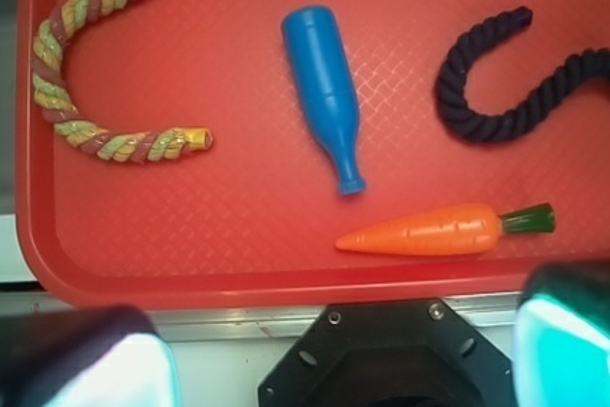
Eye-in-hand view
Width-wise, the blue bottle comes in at 33 millimeters.
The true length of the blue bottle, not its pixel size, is 114 millimeters.
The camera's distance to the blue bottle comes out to 279 millimeters.
